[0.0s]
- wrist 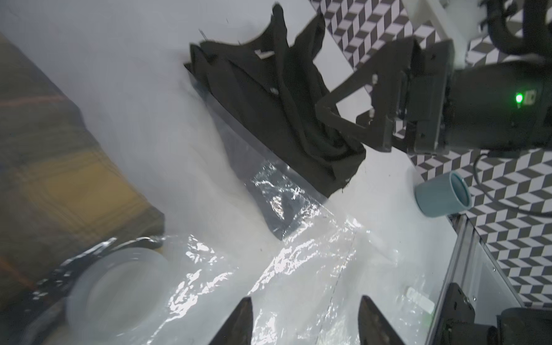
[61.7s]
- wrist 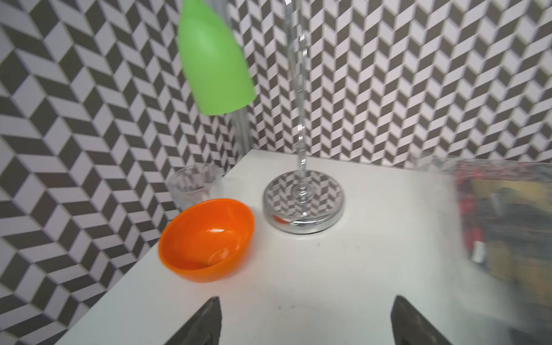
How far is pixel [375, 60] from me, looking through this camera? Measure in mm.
About 407 mm.
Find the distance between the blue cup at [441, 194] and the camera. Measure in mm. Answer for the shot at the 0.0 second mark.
About 378 mm.
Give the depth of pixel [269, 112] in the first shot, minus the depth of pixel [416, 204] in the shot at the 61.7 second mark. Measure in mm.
-93 mm.
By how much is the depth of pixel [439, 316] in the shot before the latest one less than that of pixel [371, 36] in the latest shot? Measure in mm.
56 mm.
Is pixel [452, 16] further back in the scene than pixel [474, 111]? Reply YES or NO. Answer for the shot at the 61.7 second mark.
NO.
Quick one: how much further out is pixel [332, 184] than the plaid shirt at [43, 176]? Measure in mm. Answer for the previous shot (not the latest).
About 160 mm.
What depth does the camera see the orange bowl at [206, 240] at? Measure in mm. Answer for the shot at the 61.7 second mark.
About 344 mm.
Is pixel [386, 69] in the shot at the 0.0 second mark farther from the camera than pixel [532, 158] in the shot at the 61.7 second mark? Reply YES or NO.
NO.
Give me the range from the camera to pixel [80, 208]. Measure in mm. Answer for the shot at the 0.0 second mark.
About 144 mm.
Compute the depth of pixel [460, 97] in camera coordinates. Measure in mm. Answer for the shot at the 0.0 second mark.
About 134 mm.
